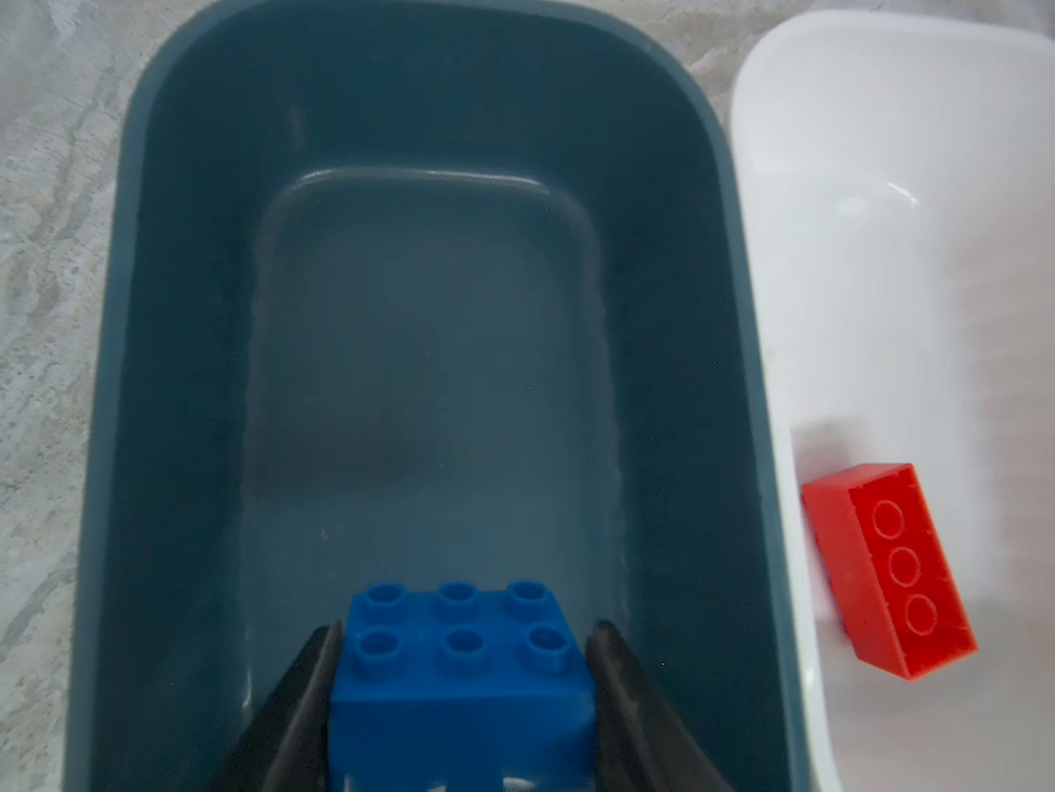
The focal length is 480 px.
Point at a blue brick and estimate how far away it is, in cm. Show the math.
Position in the image: (464, 687)
Edge pixels: (333, 686), (593, 686)
Apparent span = 593 − 333 = 260 px
Physical span ≈ 4.0 cm
Depth = focal length × physical span / apparent span = 480 × 4.0 / 260 = 7.4 cm
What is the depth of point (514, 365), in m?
0.184
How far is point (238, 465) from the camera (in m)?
0.162
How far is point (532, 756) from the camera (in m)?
0.072
